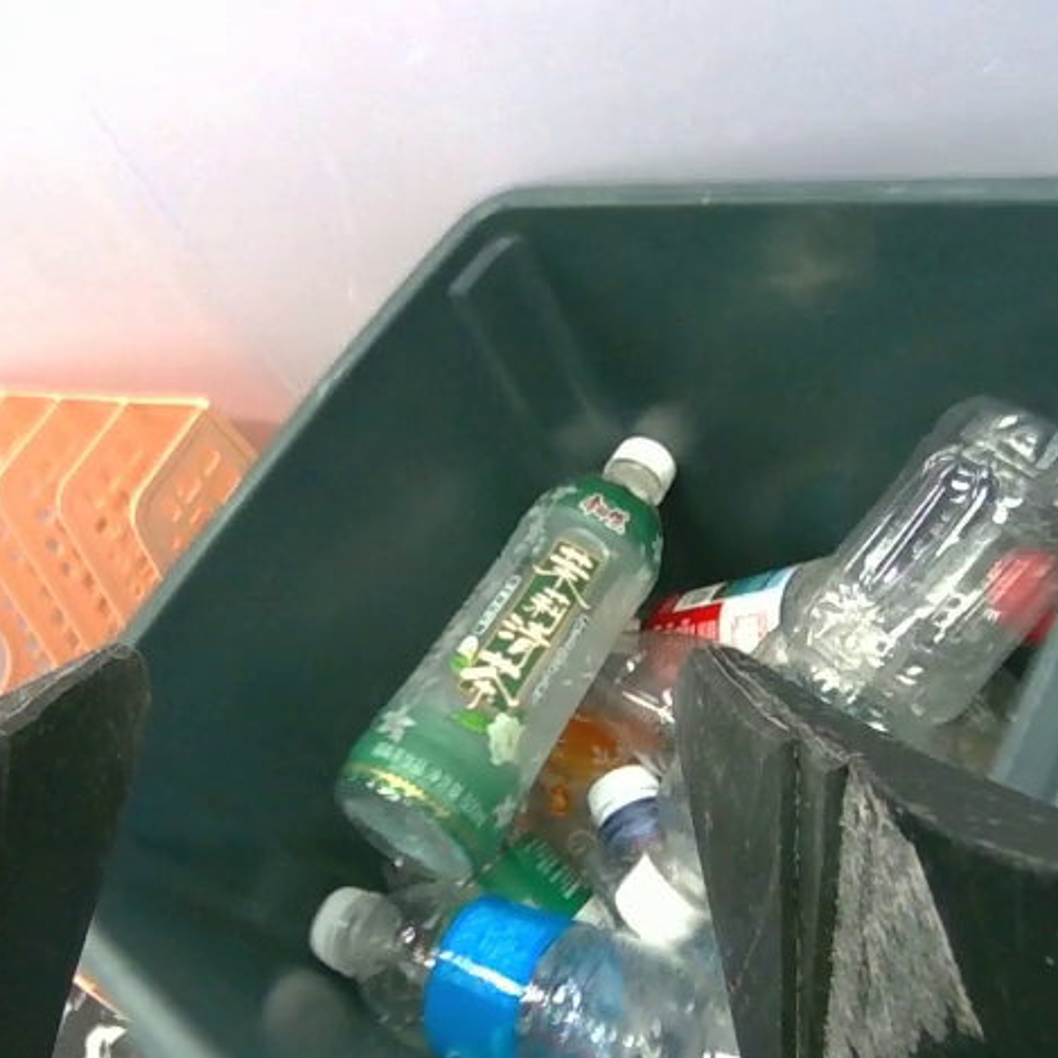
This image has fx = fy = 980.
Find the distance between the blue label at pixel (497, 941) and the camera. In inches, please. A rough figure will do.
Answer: 13 in
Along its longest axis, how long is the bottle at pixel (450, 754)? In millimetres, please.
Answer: 217 mm
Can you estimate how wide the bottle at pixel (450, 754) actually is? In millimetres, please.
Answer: 56 mm
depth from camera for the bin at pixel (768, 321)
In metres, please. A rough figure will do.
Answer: 0.36 m
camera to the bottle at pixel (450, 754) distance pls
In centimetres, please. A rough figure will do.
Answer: 35 cm
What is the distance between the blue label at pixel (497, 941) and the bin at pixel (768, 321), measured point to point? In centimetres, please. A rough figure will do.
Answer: 24 cm
